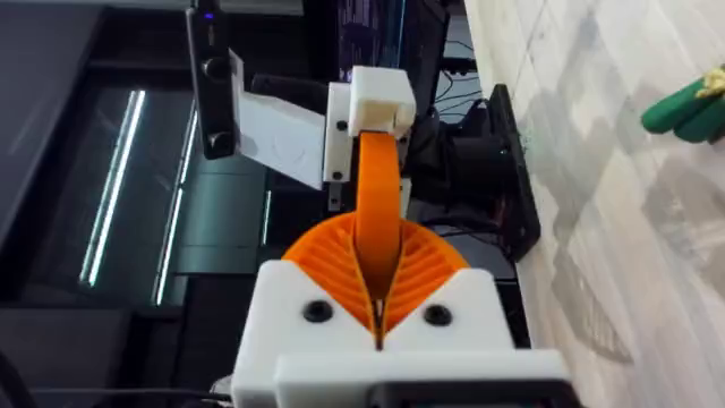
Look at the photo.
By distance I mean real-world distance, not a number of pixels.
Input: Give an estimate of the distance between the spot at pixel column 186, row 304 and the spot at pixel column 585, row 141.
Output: 6.1 ft
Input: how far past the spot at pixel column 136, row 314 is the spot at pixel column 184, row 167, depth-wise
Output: 2.7 ft
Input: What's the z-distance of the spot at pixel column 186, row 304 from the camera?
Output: 6.0 ft
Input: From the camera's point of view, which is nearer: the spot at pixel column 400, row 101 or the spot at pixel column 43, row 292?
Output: the spot at pixel column 400, row 101
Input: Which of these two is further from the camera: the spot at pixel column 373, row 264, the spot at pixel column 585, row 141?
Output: the spot at pixel column 585, row 141
